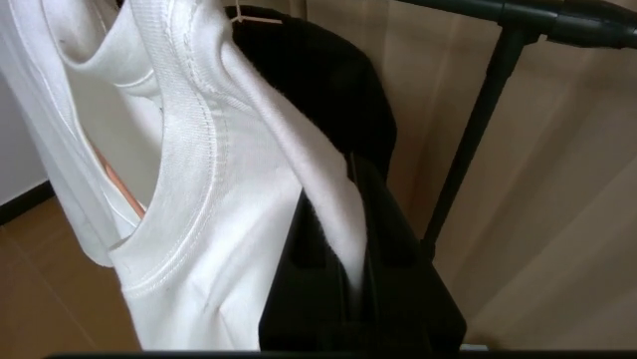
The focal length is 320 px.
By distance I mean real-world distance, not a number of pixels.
Measure the point at (473, 251) to the point at (417, 143), straight line. Tell me briefly.

Roughly 351 mm.

How much is the distance from the point at (563, 135) to the point at (77, 311)? Tell me briefly.

Best guess: 1619 mm.

Where along the depth axis is the point at (77, 311), counting from the camera? Tell me briefly.

Somewhere near 1219 mm.

For the point at (399, 98) and the point at (473, 251), whose distance to the camera is larger? Tell me briefly.

The point at (473, 251) is the farther one.

does the point at (417, 143) exceed 1600 mm in distance from the camera
Write 1 for yes and 0 for no.

0

Give me the range from the camera to the point at (573, 16). Tell me briefly.

The point at (573, 16) sits about 235 mm away.

Say the depth of the point at (563, 135). Tell me briefly.

Depth: 526 mm.

Guess how far the point at (619, 155) is from the lens. Tell me briefly.

The point at (619, 155) sits about 490 mm away.

